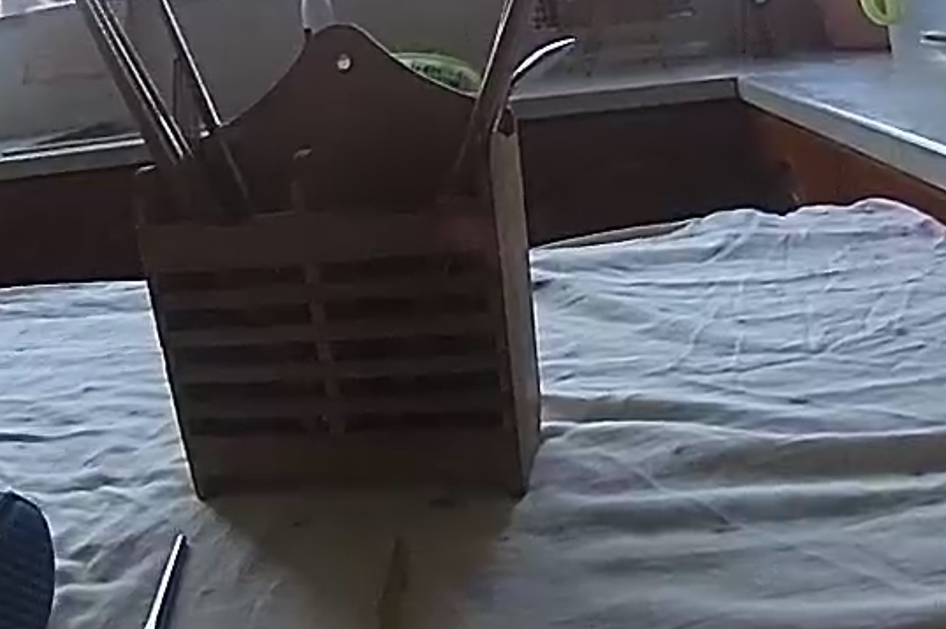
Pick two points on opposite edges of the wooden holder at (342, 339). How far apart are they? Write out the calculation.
True size: about 18.9 cm
Edges: (315, 36), (354, 486)
Apparent size = sqrt((354 - 315)^2 + (486 - 36)^2) = 452 px
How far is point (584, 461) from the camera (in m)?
0.427
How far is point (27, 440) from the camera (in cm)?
49.8
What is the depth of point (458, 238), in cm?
39.3
